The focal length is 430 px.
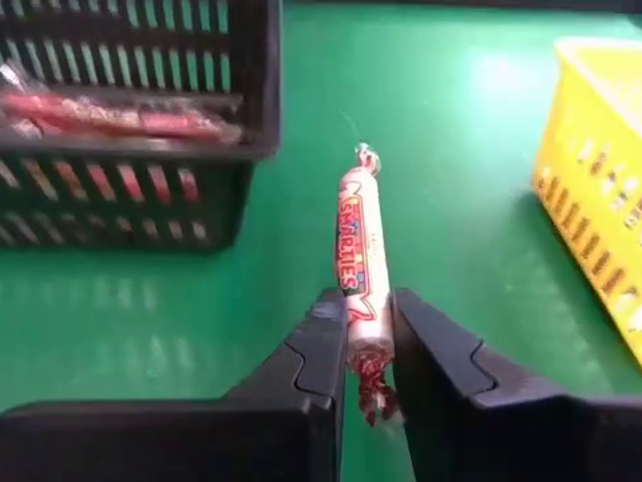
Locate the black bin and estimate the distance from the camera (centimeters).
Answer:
(84,121), 17.0 centimeters

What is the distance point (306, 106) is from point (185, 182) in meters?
0.110

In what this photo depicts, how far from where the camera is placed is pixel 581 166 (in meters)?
0.140

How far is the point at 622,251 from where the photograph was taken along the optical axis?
128mm

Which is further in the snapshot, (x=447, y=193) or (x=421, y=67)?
(x=421, y=67)

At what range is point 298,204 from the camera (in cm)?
16.4

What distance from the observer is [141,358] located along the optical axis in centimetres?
12.0

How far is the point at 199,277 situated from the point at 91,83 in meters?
0.113

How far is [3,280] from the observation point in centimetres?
13.2

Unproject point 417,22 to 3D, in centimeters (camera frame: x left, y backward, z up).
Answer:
(-6.5, -28.7, 14.6)

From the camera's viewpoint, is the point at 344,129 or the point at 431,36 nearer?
the point at 344,129

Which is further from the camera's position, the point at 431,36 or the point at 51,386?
the point at 431,36

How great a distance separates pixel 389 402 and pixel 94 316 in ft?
0.290

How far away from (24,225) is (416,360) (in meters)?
0.117

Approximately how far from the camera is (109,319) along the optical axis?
12.7 centimetres

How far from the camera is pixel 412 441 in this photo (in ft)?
0.281

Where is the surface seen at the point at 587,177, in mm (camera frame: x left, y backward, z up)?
(-87, -138, 21)

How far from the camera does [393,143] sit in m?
0.194
